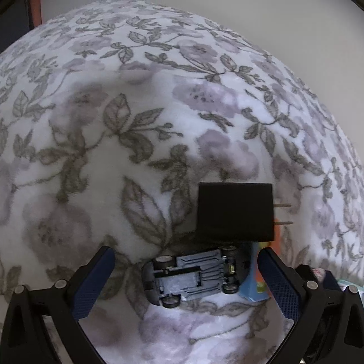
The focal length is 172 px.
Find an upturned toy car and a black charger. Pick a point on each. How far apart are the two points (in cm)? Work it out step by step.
Upturned toy car: at (193, 280), depth ≈ 9.8 cm
Black charger: at (235, 213), depth ≈ 10.3 cm
Difference in the image plane ≈ 4.9 cm
Depth difference = 10.3 − 9.8 = 0.5 cm
Total distance = √(difference in the image plane² + depth difference²) = √(4.9² + 0.5²) = 4.9 cm
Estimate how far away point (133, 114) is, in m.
0.138
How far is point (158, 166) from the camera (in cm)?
13.4
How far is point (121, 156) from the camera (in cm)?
12.9
